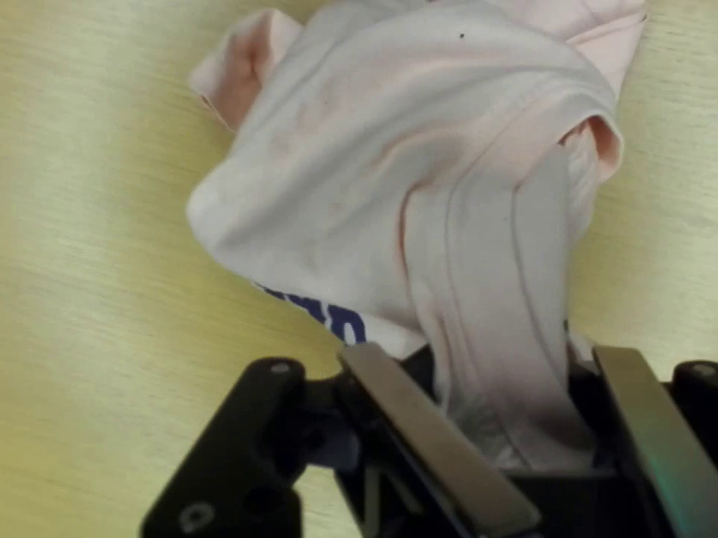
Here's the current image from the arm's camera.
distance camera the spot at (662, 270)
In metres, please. 0.281 m
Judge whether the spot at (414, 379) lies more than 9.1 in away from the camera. no
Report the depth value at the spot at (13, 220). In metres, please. 0.322 m
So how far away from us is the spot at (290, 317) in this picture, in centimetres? 31.6 cm
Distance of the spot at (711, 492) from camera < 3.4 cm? no
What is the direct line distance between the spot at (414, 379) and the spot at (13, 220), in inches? 11.6 in
